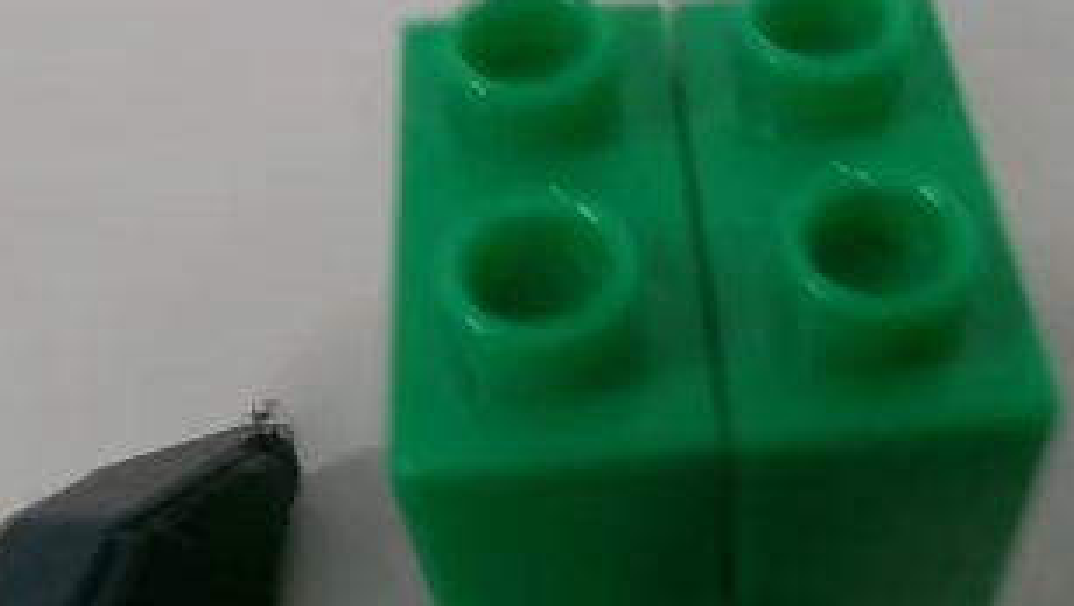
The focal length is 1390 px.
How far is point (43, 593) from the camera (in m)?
0.07
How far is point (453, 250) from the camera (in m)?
0.07
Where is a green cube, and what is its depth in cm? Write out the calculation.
Position in the image: (561, 453)
Opposite edges: (393, 333), (702, 298)
Apparent span = sqrt((702 - 393)**2 + (333 - 298)**2) = 311 px
True span ~ 1.6 cm
Depth = focal length * true span / apparent span = 1390 * 1.6 / 311 = 7.2 cm
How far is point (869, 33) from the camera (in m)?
0.08
